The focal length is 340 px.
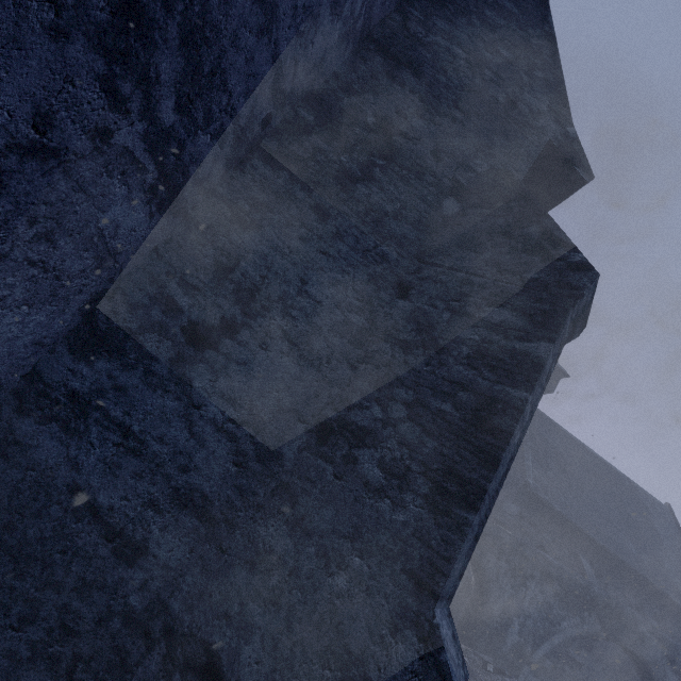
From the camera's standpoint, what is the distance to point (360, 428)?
267 cm

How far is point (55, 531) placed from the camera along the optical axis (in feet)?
8.01

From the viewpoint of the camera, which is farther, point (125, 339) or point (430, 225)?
point (430, 225)

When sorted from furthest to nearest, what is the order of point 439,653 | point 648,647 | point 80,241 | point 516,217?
point 648,647
point 516,217
point 80,241
point 439,653

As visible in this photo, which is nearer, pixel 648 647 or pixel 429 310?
pixel 429 310

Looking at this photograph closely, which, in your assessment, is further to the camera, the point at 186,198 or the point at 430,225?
the point at 430,225

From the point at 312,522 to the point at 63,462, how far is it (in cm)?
191

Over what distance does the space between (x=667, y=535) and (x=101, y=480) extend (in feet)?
101

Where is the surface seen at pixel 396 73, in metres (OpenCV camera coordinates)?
(0.64, -3.06, 3.91)

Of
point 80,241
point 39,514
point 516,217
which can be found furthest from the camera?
point 516,217

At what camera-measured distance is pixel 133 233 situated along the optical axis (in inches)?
104

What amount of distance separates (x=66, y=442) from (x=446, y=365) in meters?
2.97

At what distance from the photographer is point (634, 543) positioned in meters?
18.7

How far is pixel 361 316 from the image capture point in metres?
3.20

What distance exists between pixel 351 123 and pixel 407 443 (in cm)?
330

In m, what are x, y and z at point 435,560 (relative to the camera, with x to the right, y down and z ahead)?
(0.57, 1.32, 2.05)

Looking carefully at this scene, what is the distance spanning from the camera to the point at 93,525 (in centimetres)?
249

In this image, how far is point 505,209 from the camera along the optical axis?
3.35m

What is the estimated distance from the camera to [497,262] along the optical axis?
3.02 metres

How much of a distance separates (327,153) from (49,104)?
2424 millimetres

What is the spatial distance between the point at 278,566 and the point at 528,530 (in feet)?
62.7

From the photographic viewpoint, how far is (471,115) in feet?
13.1

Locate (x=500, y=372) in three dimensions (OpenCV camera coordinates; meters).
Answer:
(1.18, 0.24, 2.50)
